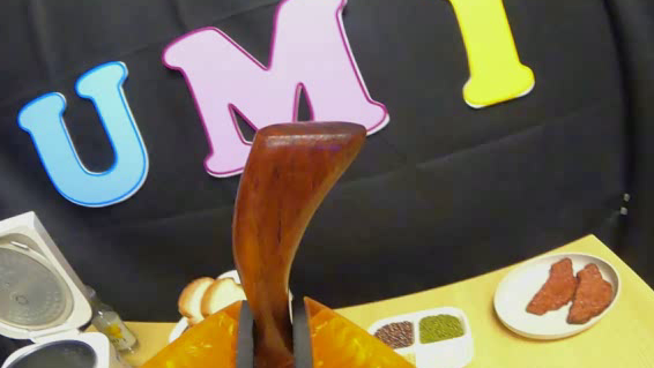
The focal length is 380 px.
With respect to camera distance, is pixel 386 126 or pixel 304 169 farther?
pixel 386 126

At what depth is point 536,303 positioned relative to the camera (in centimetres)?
48.0

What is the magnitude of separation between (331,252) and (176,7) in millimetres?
640

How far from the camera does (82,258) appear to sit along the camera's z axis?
762 millimetres

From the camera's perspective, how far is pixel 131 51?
62.4 cm

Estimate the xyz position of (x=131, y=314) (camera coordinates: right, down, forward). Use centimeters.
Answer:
(-49.1, 41.2, 82.3)

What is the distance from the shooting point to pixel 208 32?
616 millimetres

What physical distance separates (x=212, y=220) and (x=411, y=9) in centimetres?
61.8

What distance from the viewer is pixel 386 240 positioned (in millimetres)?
740

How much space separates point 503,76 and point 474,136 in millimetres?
145

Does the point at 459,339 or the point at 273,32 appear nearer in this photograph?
the point at 459,339

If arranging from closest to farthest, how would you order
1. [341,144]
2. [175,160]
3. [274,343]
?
[341,144] → [274,343] → [175,160]

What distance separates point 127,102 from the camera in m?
0.659

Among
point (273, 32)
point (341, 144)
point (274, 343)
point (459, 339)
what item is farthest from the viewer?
point (273, 32)

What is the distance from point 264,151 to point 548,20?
0.775 metres

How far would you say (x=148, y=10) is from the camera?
23.55 inches

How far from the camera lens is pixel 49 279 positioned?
43.5cm

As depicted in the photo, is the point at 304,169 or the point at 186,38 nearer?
the point at 304,169

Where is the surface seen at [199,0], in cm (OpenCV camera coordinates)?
(-23.7, -39.7, 59.5)

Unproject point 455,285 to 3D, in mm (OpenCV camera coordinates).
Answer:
(239, 215, 630)

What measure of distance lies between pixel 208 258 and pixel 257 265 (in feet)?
2.364

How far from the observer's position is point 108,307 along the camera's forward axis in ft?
2.076

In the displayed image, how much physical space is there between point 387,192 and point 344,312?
0.270 metres
